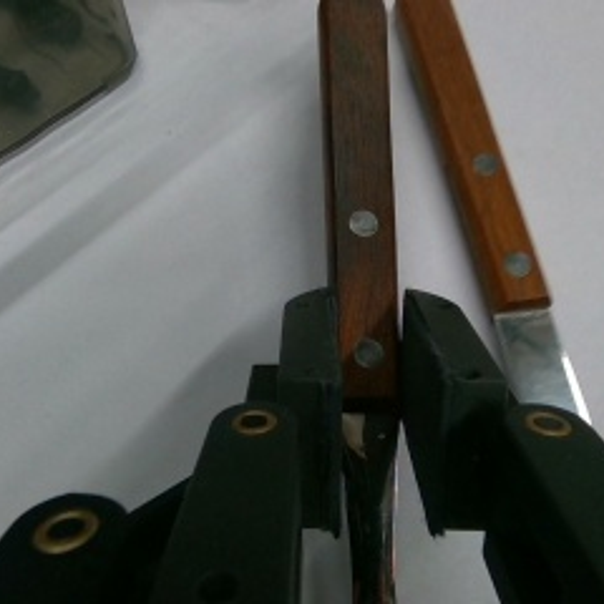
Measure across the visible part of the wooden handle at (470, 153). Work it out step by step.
Real size ≈ 1.3 cm
Edges: (446, 162), (497, 145)
Size in the image = √((497 - 446)² + (162 - 145)²) = 54 px
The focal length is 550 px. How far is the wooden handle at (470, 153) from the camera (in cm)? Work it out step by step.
Distance = focal length × real size / size in the image = 550 × 1.3 / 54 = 13.2 cm
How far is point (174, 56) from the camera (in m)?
0.15
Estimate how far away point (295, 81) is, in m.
0.15
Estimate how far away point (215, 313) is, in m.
0.12
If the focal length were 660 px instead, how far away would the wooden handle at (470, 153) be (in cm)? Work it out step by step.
Distance = focal length × real size / size in the image = 660 × 1.3 / 54 = 15.9 cm
